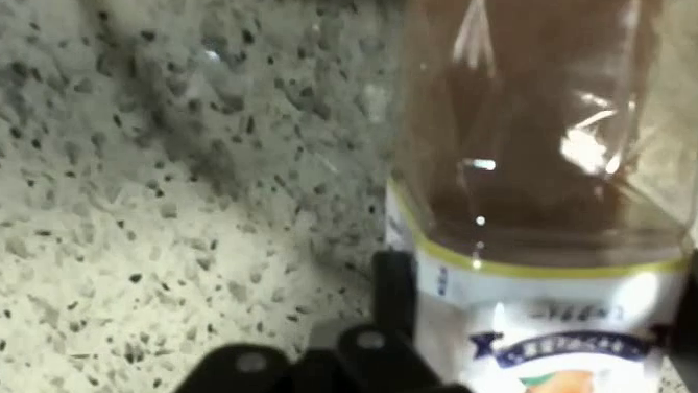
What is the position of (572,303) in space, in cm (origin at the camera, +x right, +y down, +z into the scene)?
(4.4, 2.1, 14.7)

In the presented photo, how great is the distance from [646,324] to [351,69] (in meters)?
0.086

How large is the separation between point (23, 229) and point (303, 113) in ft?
0.227

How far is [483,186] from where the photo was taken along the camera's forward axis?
150 millimetres

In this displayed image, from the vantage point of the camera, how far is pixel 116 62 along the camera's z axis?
172 mm

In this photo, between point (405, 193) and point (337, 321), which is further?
point (337, 321)

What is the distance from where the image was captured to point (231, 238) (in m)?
0.188

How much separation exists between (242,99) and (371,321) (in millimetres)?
71

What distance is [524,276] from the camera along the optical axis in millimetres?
145

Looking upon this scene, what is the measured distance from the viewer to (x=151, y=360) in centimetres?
19.6

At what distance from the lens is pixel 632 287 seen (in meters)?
0.146

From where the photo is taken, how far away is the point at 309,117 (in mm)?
182

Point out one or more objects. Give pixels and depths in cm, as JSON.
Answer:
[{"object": "bottle", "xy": [552, 107], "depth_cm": 14.5}]

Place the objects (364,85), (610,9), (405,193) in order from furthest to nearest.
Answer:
(364,85) → (405,193) → (610,9)

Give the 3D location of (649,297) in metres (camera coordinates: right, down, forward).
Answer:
(0.059, 0.020, 0.147)

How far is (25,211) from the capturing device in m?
0.180

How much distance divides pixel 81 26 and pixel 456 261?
9.5cm

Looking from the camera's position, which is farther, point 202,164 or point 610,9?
point 202,164
